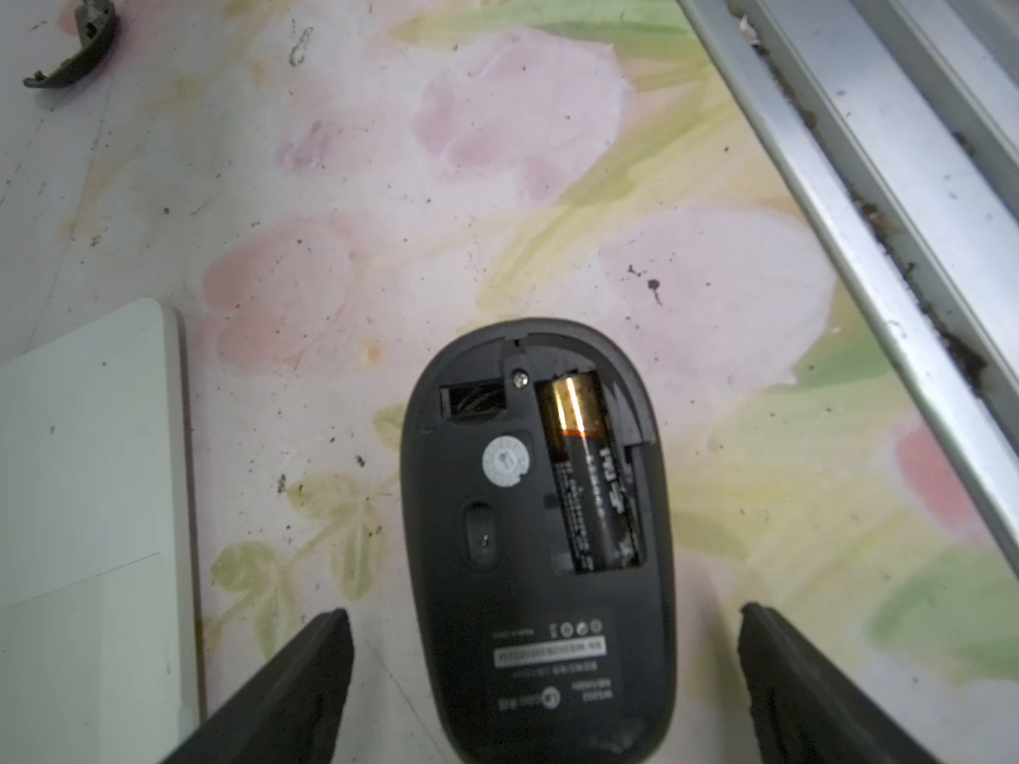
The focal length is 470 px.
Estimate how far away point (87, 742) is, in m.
0.136
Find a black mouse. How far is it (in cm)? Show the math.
Position in the image: (529, 545)
Edges: (409, 570), (671, 544)
Apparent size = √((671 − 409)² + (570 − 544)²) = 263 px
True size ≈ 5.6 cm
Distance = focal length × true size / apparent size = 470 × 5.6 / 263 = 10.0 cm
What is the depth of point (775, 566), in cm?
11.4
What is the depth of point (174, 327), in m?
0.166
